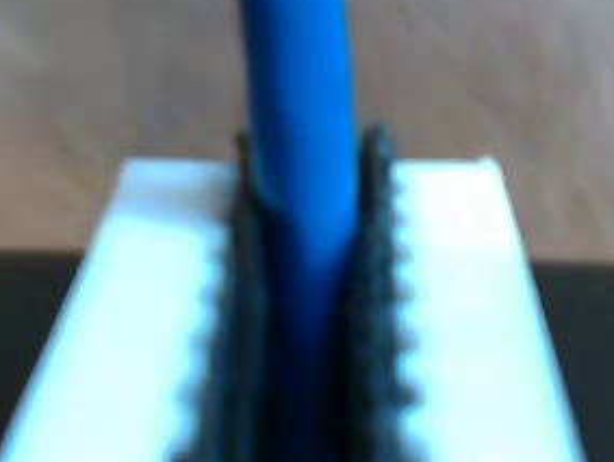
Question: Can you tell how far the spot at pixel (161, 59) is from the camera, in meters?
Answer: 0.147 meters.

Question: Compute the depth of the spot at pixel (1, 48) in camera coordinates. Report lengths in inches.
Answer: 5.8 inches.

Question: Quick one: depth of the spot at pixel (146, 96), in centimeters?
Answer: 14.9 centimeters.

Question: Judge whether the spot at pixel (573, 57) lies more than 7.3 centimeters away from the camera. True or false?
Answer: True.

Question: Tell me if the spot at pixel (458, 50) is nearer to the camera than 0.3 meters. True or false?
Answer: True.

